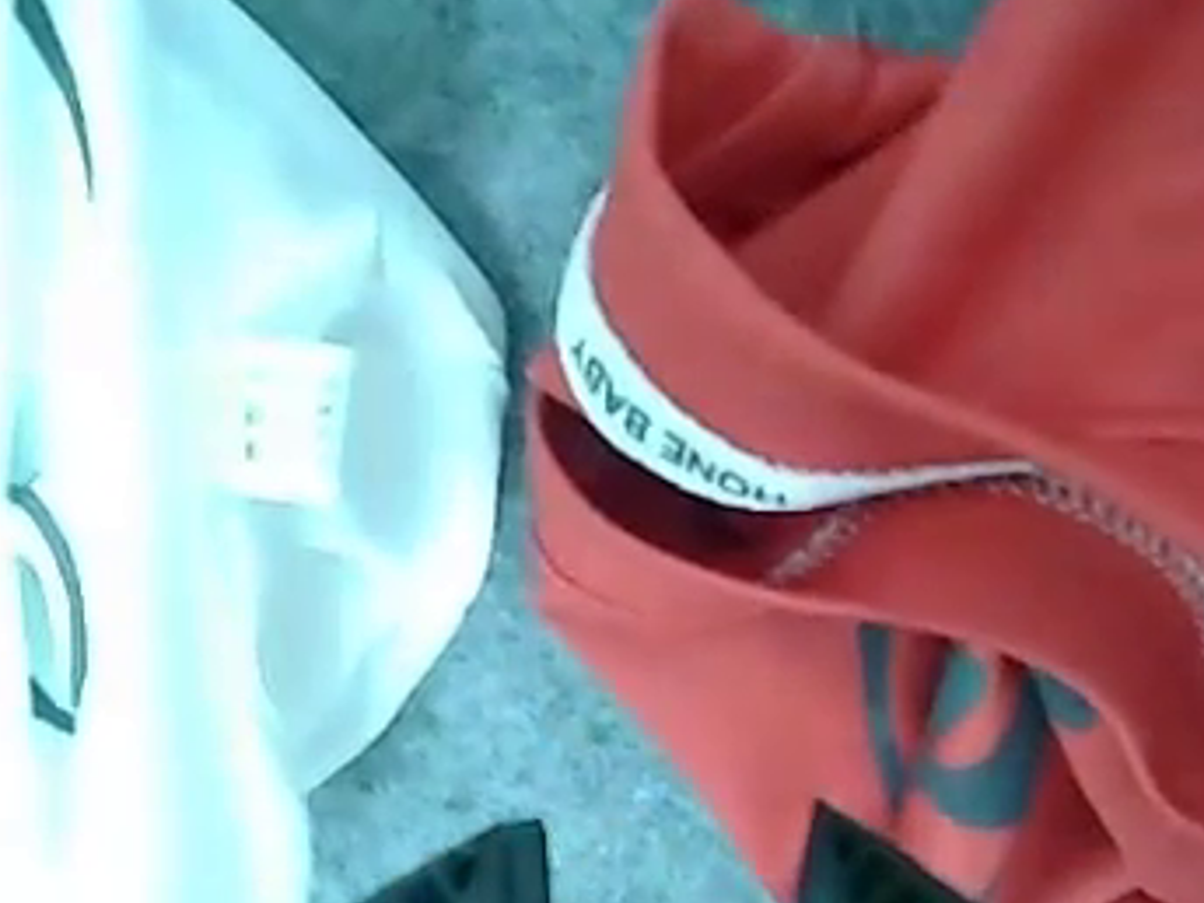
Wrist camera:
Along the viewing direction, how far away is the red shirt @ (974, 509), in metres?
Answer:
0.165 m.
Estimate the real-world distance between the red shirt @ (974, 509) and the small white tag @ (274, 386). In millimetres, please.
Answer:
72 mm.
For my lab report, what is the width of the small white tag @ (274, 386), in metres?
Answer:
0.012 m.
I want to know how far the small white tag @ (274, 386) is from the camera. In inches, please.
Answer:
5.5 in.
